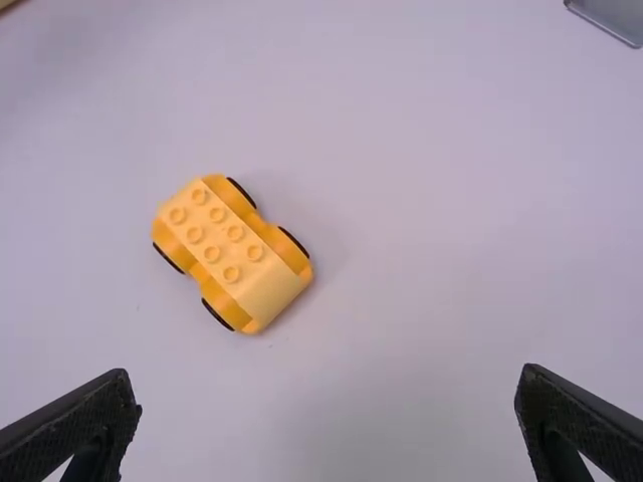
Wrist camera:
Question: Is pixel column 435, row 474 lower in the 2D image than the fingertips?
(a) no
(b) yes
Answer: b

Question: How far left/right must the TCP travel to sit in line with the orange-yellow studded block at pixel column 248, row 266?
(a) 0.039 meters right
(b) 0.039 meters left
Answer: b

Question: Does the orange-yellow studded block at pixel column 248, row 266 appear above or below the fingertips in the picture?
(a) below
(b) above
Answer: b

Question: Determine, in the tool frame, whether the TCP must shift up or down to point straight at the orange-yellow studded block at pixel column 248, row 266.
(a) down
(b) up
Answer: a

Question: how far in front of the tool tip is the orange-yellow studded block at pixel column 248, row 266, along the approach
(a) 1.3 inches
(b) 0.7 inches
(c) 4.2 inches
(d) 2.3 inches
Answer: c

